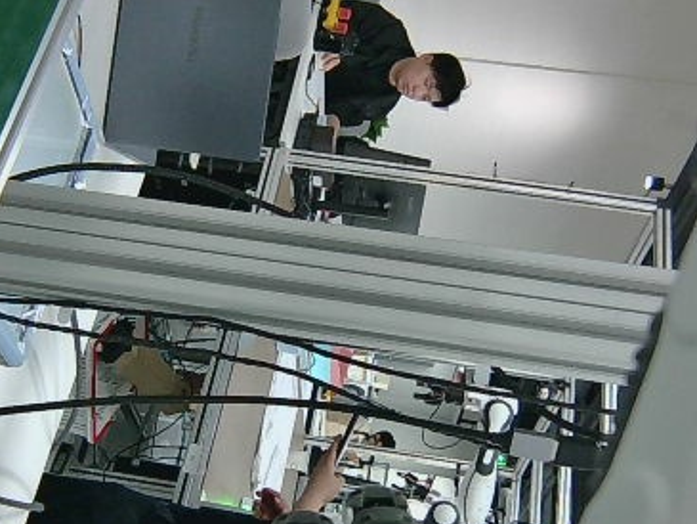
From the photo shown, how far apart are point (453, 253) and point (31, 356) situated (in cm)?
75.1

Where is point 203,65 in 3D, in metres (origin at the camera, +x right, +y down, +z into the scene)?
(-0.196, -0.262, 1.210)

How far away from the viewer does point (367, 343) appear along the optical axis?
482 mm

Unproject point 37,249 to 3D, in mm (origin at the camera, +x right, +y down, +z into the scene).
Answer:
(-175, -7, 492)

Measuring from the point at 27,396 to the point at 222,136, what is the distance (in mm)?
425

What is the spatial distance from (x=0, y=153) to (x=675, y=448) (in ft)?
1.084

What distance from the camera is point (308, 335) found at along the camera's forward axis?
0.483 meters

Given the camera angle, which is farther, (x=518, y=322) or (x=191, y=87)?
(x=191, y=87)

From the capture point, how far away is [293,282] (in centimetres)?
48.0

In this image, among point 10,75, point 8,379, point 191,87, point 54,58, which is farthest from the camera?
point 191,87

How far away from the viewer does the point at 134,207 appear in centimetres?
50.2

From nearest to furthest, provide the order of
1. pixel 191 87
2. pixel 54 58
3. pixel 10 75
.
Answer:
pixel 10 75
pixel 54 58
pixel 191 87

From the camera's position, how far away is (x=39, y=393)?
1.116m

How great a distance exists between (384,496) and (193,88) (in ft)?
3.586

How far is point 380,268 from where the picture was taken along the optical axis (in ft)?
1.582

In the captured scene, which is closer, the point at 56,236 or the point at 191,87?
the point at 56,236

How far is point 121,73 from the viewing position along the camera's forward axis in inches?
48.40

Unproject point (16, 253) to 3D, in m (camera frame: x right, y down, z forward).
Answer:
(-0.187, -0.005, 0.493)

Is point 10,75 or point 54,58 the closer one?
point 10,75

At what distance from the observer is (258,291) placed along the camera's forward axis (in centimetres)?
47.9

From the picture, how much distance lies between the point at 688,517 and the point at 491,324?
397 mm

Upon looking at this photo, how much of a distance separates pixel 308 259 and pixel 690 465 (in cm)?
41.1

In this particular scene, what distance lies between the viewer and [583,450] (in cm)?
47.9
